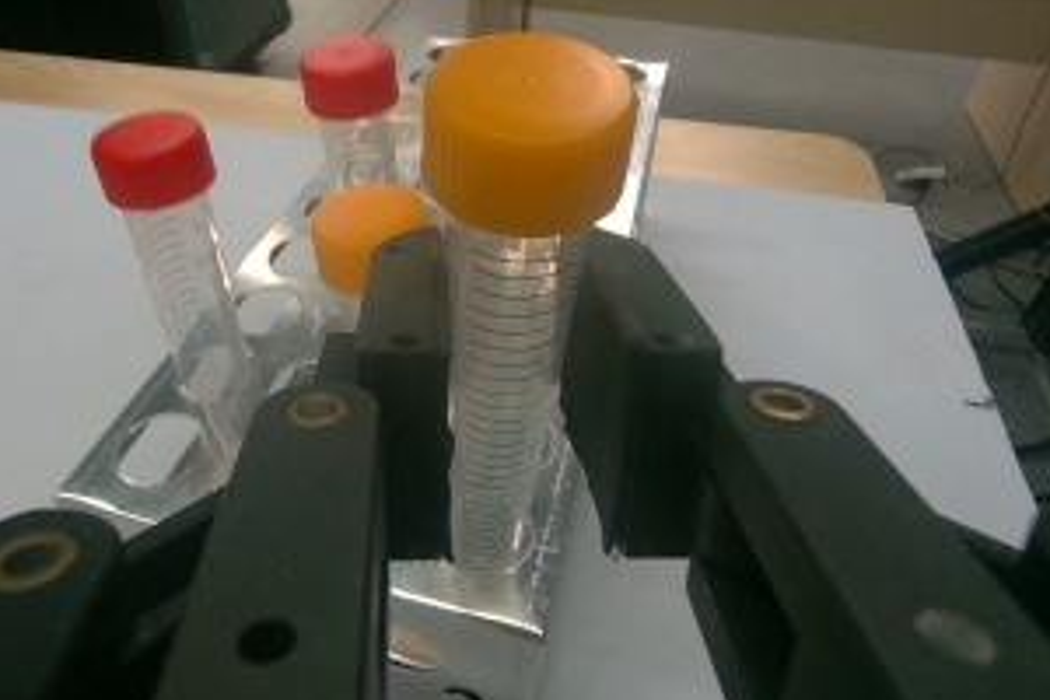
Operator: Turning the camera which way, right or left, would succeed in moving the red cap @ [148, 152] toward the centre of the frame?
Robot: Left
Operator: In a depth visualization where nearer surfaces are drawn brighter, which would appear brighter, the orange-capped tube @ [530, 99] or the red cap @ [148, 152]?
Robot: The orange-capped tube
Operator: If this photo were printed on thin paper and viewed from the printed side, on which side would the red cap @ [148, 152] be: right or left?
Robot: Left
